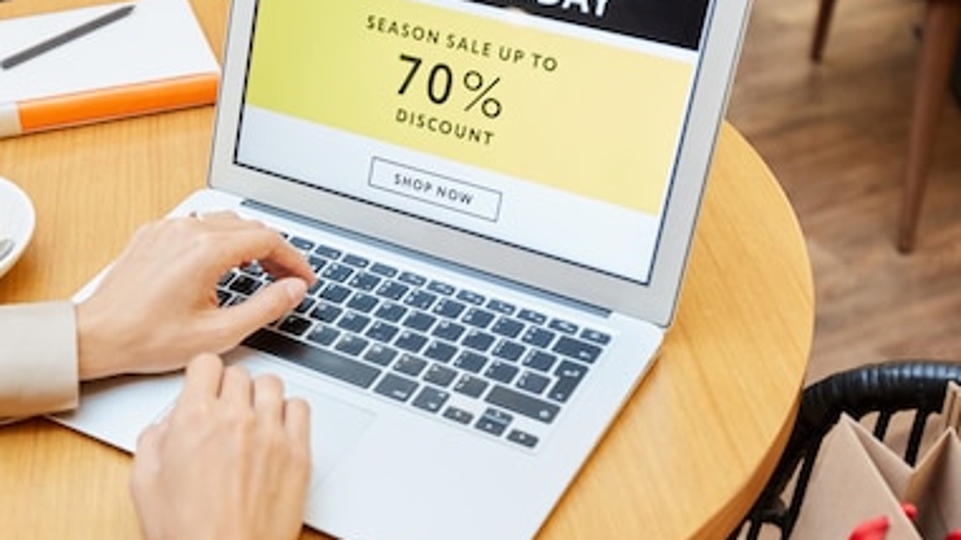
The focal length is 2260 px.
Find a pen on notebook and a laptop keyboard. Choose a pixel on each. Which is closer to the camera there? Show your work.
Pen on notebook: at (66, 36), depth ≈ 153.3 cm
Laptop keyboard: at (430, 341), depth ≈ 124.9 cm
Compare the depths: 124.9 < 153.3
Closer: laptop keyboard
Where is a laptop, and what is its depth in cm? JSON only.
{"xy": [457, 185], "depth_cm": 129.4}
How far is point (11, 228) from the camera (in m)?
1.343
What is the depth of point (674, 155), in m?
1.228
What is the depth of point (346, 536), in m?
1.141
